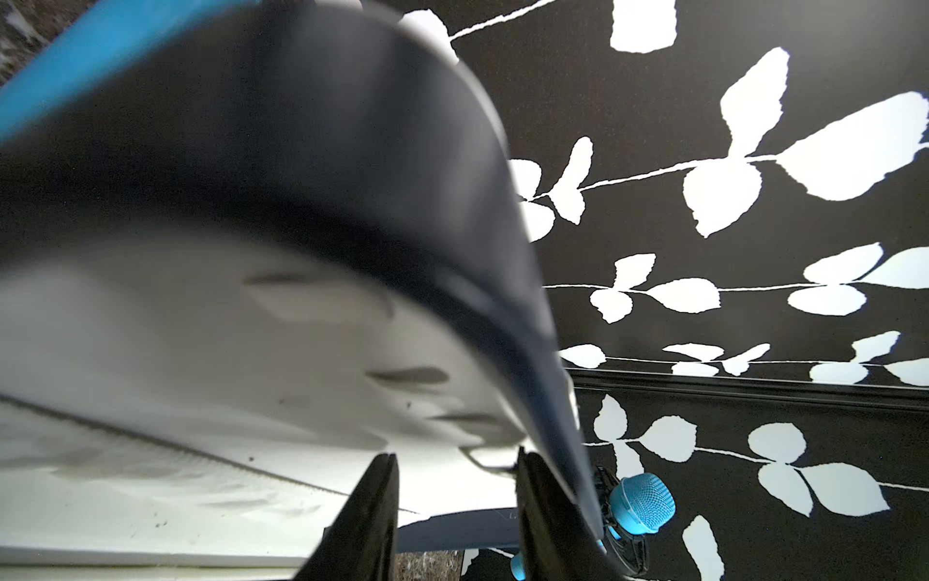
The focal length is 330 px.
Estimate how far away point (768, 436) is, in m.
0.587
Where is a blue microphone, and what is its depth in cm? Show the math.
Location: (640, 499)
Edge pixels: (619, 524), (662, 482)
Size in the image = sqrt((662 - 619)^2 + (524 - 482)^2) = 60 px
Physical size ≈ 6.0 cm
Depth = focal length * physical size / size in the image = 330 * 6.0 / 60 = 33.0 cm
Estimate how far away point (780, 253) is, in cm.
40.5
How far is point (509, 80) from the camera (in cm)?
33.3
